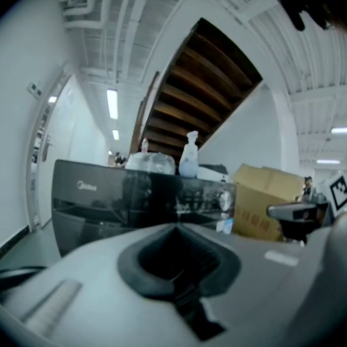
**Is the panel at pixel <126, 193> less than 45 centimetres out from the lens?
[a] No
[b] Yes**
[b] Yes

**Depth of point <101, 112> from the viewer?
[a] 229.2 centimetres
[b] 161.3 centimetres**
[a] 229.2 centimetres

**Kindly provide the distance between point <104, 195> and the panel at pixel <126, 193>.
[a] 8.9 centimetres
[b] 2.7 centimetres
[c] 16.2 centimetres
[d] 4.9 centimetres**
[d] 4.9 centimetres

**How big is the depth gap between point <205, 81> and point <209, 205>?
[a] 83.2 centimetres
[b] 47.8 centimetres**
[a] 83.2 centimetres

